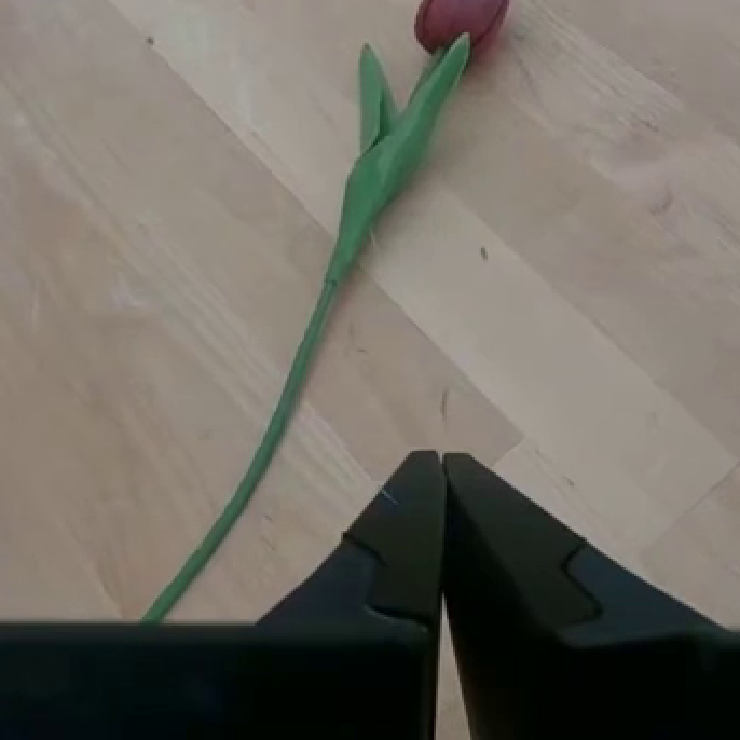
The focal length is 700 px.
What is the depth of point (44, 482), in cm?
25.2
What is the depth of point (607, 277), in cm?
25.1
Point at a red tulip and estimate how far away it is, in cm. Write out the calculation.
Pixel: (464, 7)
Opposite edges: (419, 8), (508, 8)
Size in pixels = 508 - 419 = 89 px
Physical size ≈ 3.5 cm
Distance from the camera = focal length * physical size / size in pixels = 700 * 3.5 / 89 = 27.5 cm
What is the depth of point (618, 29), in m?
0.29
